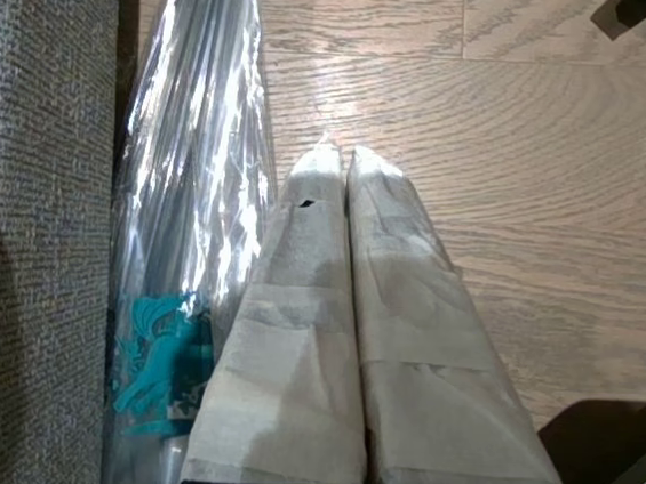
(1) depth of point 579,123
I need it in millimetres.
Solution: 610
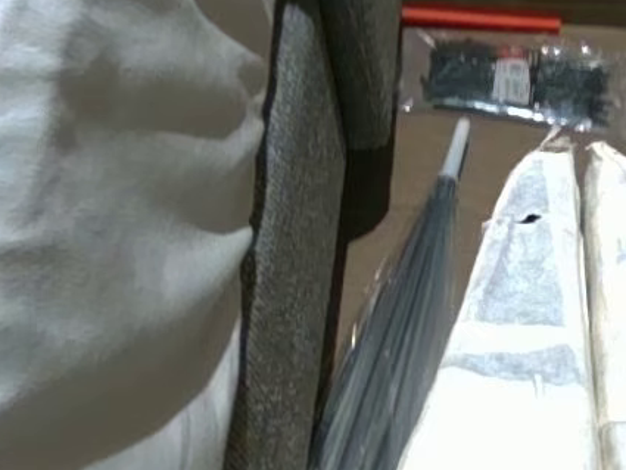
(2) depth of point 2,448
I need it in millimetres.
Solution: 253
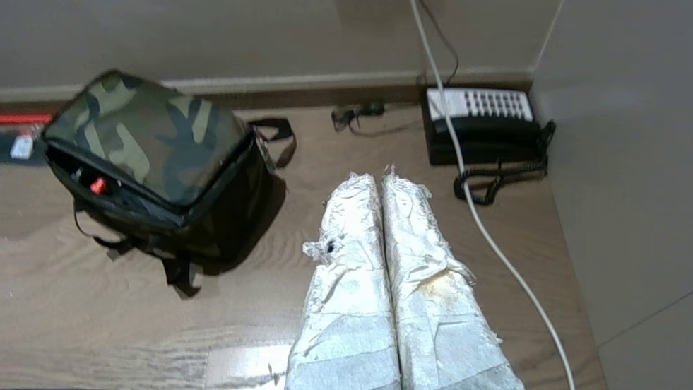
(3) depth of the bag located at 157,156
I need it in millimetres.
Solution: 691
